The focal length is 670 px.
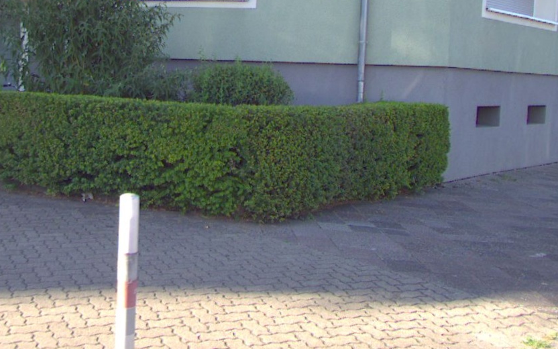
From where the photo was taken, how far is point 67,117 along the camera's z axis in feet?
21.3

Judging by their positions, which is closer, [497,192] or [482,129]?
[497,192]

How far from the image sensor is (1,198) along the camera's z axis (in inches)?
252

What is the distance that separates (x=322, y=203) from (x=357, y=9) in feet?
10.8

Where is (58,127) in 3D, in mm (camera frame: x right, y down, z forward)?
(-2215, -442, 6491)

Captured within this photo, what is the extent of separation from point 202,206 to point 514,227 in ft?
10.5

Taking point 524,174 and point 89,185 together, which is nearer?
point 89,185

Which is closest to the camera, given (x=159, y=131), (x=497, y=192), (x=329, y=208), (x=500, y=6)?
(x=159, y=131)

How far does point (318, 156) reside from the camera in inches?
275

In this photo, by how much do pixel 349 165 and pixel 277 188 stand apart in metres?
1.21

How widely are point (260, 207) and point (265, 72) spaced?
2.07 meters

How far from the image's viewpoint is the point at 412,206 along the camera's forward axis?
826 centimetres

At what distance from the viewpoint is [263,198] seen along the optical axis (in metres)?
6.59

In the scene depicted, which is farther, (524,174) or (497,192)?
(524,174)

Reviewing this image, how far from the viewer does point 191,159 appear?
6457mm

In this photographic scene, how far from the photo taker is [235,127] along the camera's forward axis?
640 cm

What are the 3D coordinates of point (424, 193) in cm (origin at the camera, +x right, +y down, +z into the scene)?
(178, 21, 913)

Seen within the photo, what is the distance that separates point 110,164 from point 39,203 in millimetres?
814

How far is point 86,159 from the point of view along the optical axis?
6573mm

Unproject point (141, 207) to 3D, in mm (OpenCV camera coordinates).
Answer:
(-1365, 334, 6632)

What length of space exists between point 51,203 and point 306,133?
2.67 m

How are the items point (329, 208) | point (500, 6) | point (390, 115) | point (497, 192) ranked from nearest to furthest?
point (329, 208) < point (390, 115) < point (497, 192) < point (500, 6)

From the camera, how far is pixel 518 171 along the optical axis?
11500mm
